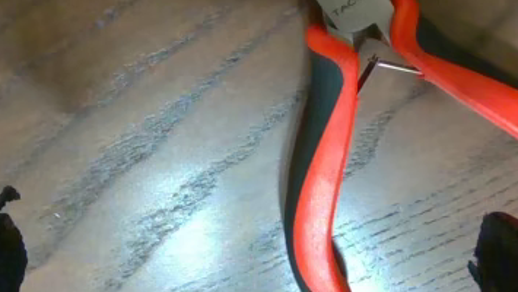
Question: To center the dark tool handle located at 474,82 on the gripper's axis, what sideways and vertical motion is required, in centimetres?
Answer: The gripper should go 5.0 cm to the right and 2.8 cm up.

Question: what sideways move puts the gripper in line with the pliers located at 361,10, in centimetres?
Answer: 2.5 cm to the right or so.

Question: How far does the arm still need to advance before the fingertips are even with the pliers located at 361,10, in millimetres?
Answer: 26 mm in the pointing direction.

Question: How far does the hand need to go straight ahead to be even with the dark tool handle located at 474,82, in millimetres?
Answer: 21 mm from the fingertips.

